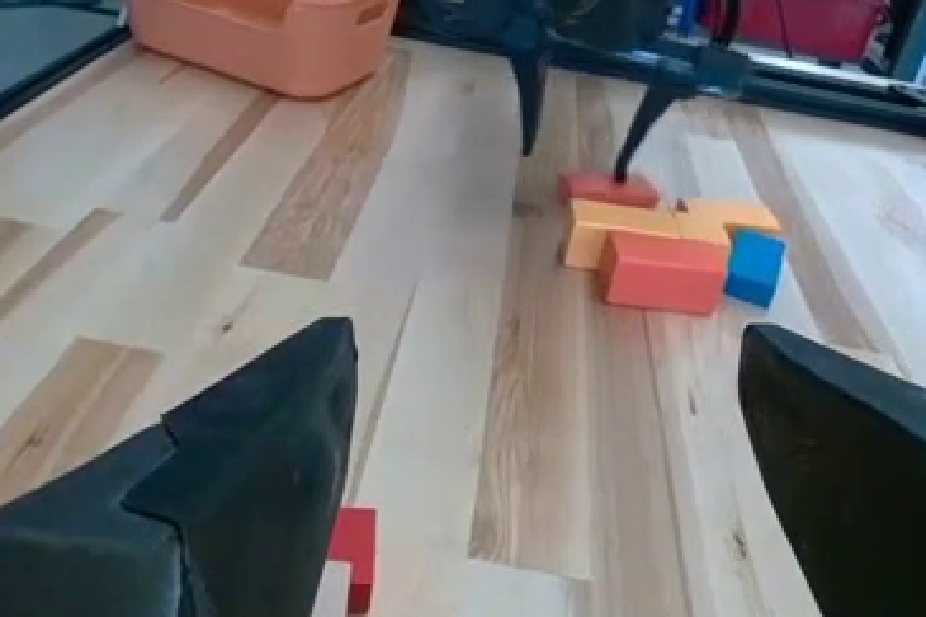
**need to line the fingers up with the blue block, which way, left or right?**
right

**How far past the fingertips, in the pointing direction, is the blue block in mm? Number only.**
334

